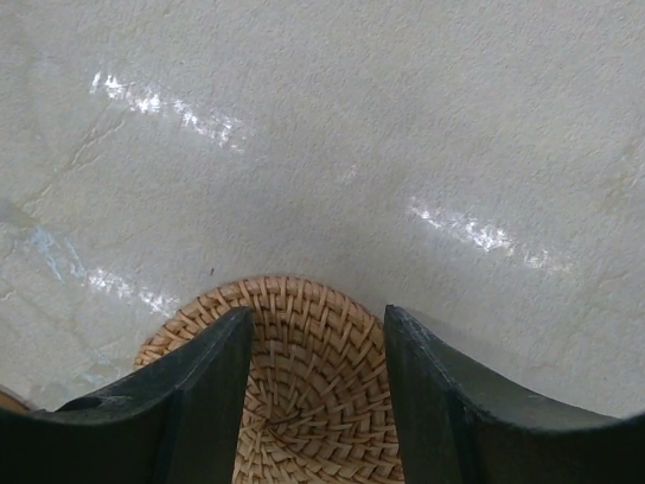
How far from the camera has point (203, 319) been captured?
0.156 metres

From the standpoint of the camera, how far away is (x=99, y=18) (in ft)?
0.512

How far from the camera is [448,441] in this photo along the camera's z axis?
0.239ft

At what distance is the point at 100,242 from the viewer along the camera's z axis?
161 millimetres

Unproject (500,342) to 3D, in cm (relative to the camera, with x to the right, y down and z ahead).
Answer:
(5.9, 3.3, 15.2)

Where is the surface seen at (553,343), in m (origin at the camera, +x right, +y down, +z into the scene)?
(0.075, 0.033, 0.151)

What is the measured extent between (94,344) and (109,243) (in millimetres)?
37

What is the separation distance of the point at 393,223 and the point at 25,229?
12.8 cm

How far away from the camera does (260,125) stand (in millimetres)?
154

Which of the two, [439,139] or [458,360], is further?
[439,139]

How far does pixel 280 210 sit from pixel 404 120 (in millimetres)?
49

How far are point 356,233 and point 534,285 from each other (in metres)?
0.060

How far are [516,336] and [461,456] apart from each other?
96 mm

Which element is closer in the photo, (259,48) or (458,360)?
(458,360)

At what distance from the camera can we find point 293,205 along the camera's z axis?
155 mm

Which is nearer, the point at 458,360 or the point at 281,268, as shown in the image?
the point at 458,360

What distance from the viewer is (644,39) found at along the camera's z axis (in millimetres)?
143

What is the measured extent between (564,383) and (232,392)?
0.109m

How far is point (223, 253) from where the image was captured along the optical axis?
158 millimetres

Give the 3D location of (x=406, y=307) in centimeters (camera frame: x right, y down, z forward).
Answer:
(2.8, 2.2, 15.4)

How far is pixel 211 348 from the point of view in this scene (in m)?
0.104
